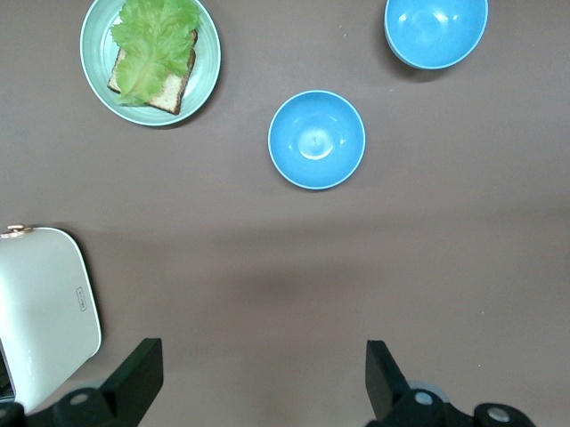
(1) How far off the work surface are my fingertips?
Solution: 15.1in
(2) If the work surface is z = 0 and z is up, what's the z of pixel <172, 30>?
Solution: 1.1in
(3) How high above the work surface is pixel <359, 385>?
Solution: 0.0in
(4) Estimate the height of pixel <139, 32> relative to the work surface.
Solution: 1.1in
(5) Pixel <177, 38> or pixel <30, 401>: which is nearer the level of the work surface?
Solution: pixel <177, 38>
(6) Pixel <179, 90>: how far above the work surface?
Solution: 0.7in
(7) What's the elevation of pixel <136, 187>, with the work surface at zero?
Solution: 0.0in
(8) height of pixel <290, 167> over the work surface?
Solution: 1.0in
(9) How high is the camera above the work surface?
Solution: 21.0in
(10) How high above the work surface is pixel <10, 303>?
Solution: 6.4in
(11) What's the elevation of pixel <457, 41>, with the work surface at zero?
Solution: 1.0in
